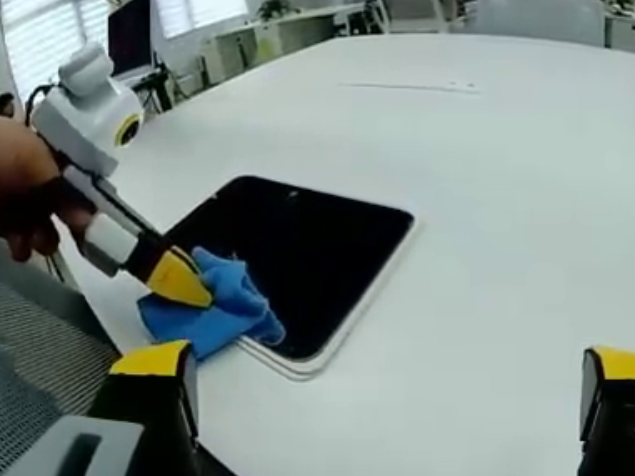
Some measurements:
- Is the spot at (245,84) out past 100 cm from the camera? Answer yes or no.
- No
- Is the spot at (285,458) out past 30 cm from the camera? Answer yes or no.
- No
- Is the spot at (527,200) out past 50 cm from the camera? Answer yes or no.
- No
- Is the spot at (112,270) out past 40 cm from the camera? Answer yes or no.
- No
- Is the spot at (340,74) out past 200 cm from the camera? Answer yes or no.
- No
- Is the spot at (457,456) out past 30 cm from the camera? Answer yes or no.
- No
